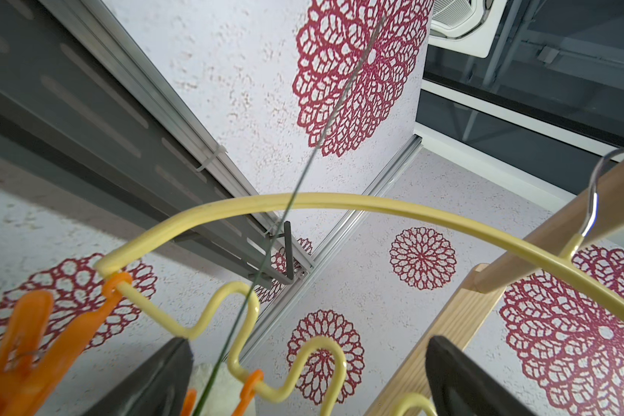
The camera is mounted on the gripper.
Query: is the white plush toy seen at column 223, row 399 within 20 cm of the gripper fingertips, measured straight-line?
Result: No.
Query: one word, left or right: which side of the red bloom seen at column 345, row 11 is the white plush toy seen at column 223, row 399 on in the picture?
Result: Left.
Query: To bring the red bloom seen at column 345, row 11 over to the white plush toy seen at column 223, row 399, does the robot need to move it down or up in the image?
Result: Down.
